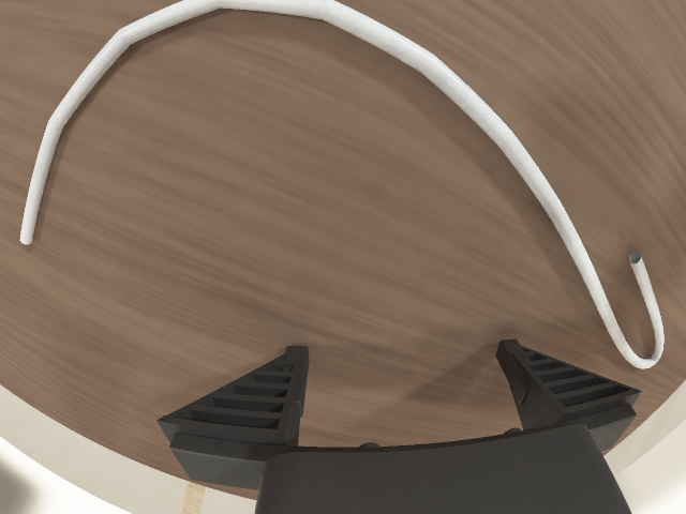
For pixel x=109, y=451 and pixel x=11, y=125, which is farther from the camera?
Pixel x=109, y=451

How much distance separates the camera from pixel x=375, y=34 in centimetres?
Roughly 6.5 cm

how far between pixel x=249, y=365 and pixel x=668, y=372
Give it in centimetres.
Roughly 26.9 cm

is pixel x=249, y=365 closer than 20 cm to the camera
Yes

